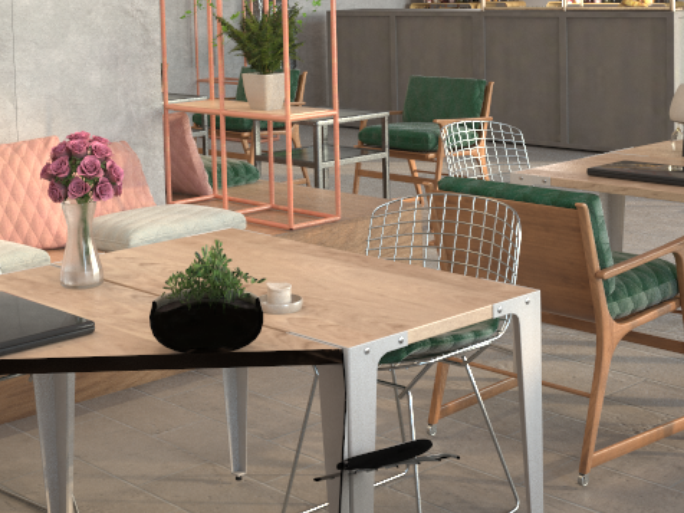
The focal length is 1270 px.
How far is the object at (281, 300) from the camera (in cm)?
311.2
